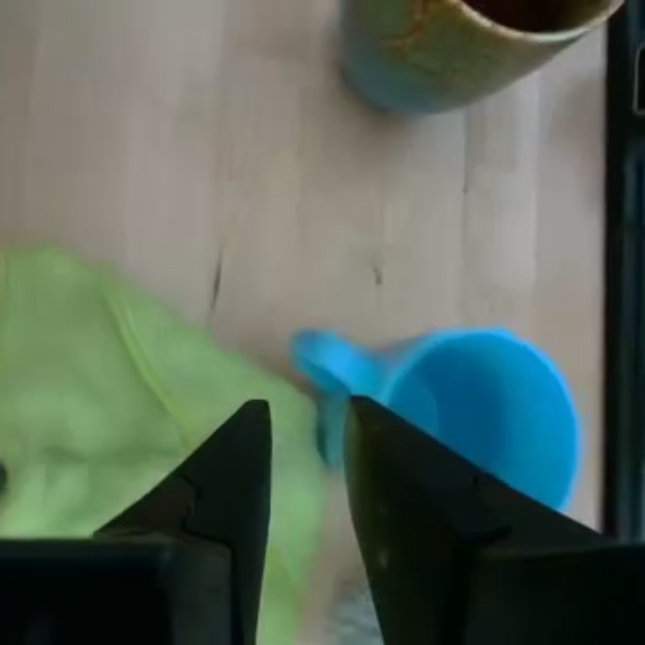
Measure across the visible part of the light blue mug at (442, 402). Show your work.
True size: about 10.7 cm
Endpoints: (307, 375), (580, 430)
Size in pixels = sqrt((580 - 307)^2 + (430 - 375)^2) = 278 px
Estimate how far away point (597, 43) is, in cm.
34.6
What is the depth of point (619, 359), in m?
0.337
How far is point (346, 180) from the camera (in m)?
0.310
